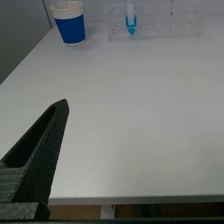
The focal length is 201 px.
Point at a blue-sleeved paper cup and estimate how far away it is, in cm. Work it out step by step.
Location: (71, 23)
Edges: (56, 24), (84, 21)
Size in pixels = √((84 - 56)² + (24 - 21)²) = 28 px
Physical size ≈ 6.6 cm
Depth = focal length · physical size / size in pixels = 201 · 6.6 / 28 = 47.4 cm
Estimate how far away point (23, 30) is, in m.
0.767
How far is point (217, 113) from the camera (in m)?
0.303
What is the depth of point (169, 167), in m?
0.240
